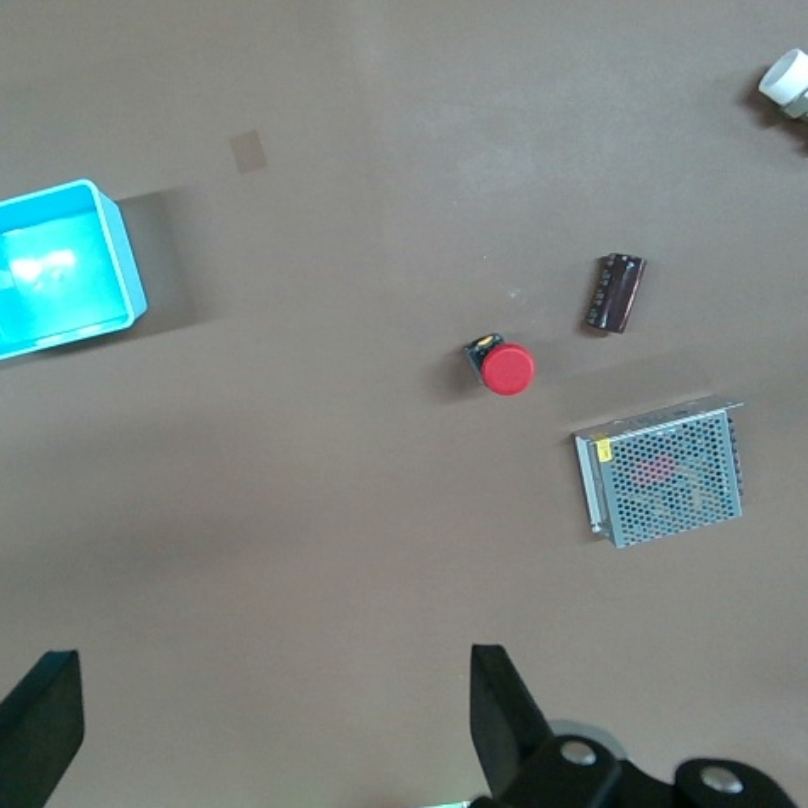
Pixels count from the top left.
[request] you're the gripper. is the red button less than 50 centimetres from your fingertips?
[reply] Yes
